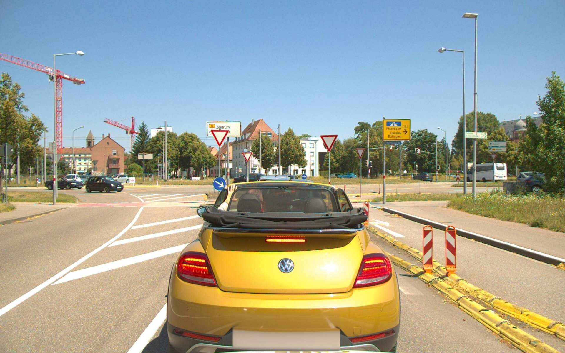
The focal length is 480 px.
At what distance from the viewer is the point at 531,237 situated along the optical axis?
436 inches

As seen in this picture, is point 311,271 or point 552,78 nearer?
point 311,271

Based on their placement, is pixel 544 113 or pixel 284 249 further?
pixel 544 113

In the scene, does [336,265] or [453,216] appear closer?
[336,265]

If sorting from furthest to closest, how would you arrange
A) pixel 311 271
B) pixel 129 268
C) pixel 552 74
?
pixel 552 74 → pixel 129 268 → pixel 311 271

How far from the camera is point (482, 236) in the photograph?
11630 mm

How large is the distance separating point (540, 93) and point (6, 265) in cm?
2444

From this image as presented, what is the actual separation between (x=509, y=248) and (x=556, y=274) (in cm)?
266

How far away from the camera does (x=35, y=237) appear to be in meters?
12.7

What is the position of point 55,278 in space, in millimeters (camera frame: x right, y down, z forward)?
(-3499, 1508, 7172)

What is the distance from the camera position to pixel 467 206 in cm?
1881

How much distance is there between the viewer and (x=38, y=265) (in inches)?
331

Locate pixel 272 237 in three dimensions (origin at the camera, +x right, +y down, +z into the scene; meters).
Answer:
(-0.10, 0.44, 3.41)

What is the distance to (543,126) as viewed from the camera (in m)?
24.8

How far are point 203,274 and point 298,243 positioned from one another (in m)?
0.72

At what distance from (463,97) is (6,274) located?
102 feet

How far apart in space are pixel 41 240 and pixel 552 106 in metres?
23.1

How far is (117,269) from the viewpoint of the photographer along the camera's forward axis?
776 centimetres

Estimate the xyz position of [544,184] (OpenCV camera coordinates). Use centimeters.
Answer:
(1276, 52, 2357)

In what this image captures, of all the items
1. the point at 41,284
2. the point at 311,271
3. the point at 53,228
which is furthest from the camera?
the point at 53,228

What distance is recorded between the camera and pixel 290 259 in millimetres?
3334

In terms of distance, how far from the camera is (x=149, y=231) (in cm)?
1343

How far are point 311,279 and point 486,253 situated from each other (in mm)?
7556
